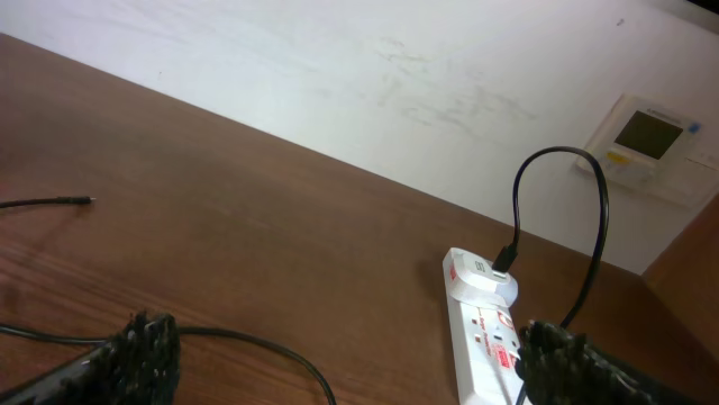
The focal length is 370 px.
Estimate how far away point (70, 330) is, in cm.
24.0
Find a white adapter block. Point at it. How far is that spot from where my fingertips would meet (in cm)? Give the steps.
Where the fingertips would meet: at (355, 335), depth ≈ 9.5 cm
White adapter block: at (480, 288), depth ≈ 35.9 cm
Ahead = object depth - fingertip depth = 35.9 - 9.5 = 26.4 cm
Right of the fingertips ≈ 12.3 cm
Down from the fingertips ≈ 5.1 cm
Distance = sqrt(ahead^2 + right^2 + down^2) = sqrt(26.4^2 + 12.3^2 + 5.1^2) = 29.6 cm
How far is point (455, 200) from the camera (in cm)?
64.1
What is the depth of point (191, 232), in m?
0.357
